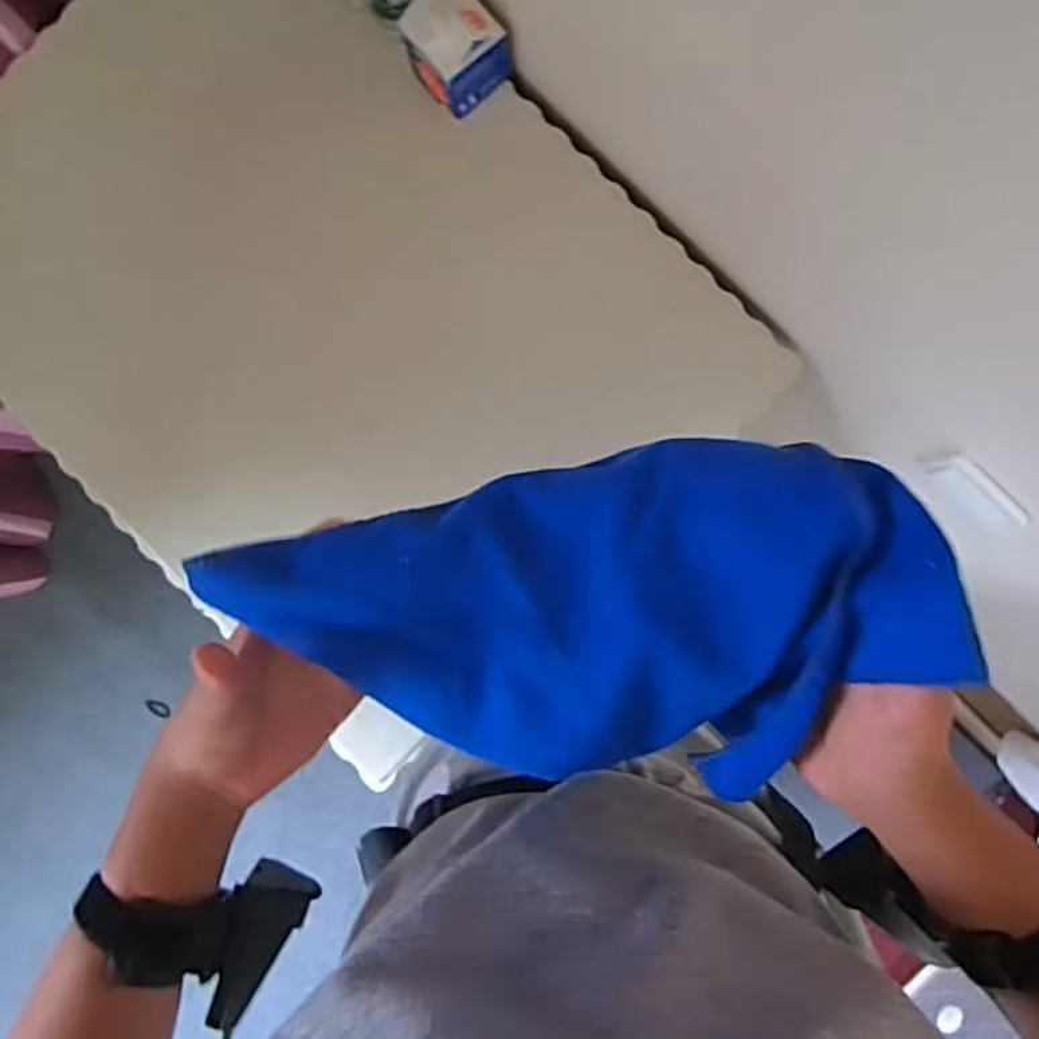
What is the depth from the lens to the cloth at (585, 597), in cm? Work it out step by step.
Edge pixels: (276, 644), (915, 498)
Physical size parallel to the image plane ≈ 27.3 cm
Size in pixels = √((915 - 276)² + (644 - 498)²) = 655 px
Focal length ≈ 800 px
Distance = focal length × physical size / size in pixels = 800 × 27.3 / 655 = 33.3 cm
